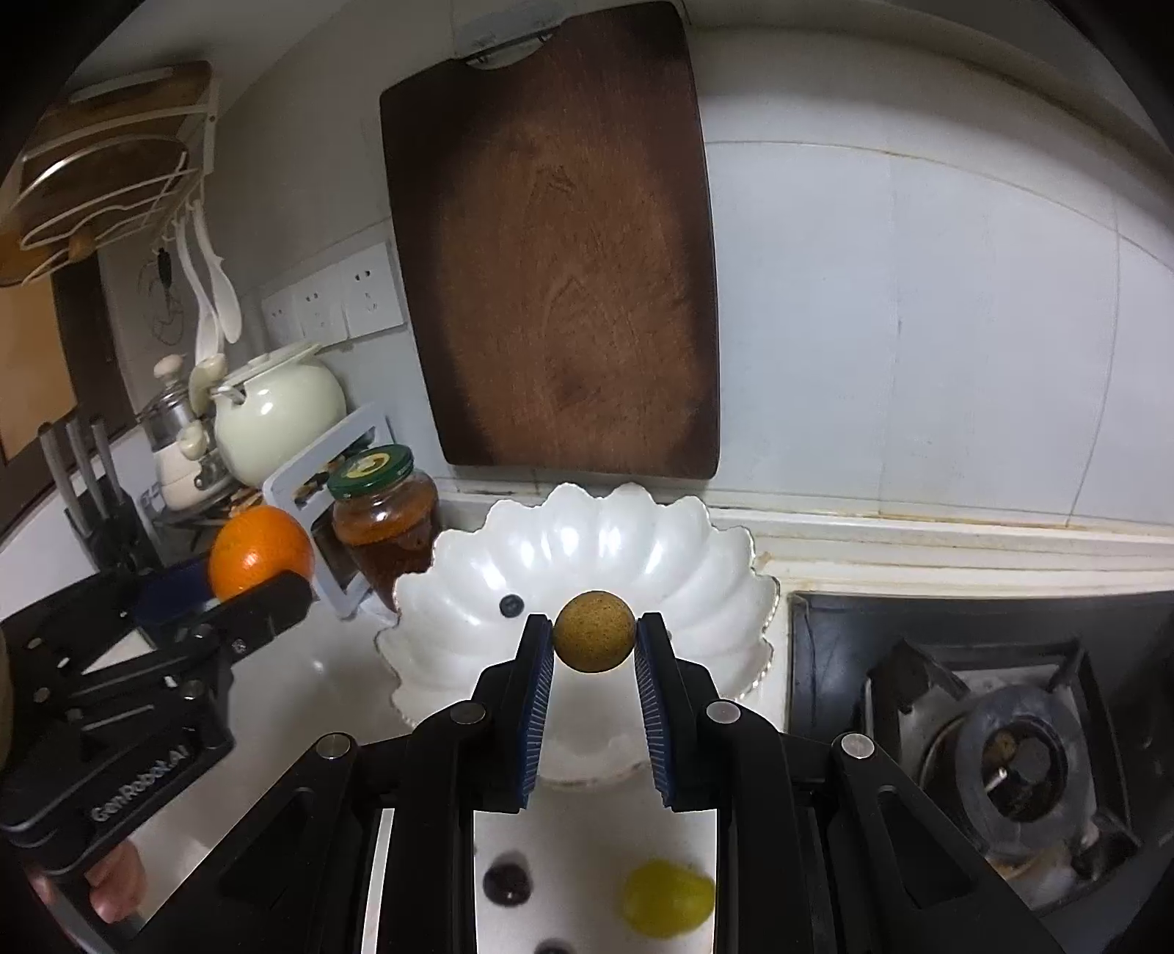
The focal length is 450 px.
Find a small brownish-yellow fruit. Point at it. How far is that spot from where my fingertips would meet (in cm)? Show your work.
Where the fingertips would meet: pixel (596, 628), depth: about 12.9 cm
Small brownish-yellow fruit: pixel (596, 624), depth: about 11.3 cm
Forward = object depth - fingertip depth = 11.3 - 12.9 = -1.6 cm
Right of the fingertips: about 0.0 cm
Down from the fingertips: about -0.6 cm
Distance = sqrt(forward^2 + right^2 + down^2) = sqrt((-1.6)^2 + 0.0^2 + (-0.6)^2) = 1.7 cm
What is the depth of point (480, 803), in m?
0.063
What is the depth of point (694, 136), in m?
0.220
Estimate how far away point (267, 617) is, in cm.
10.9
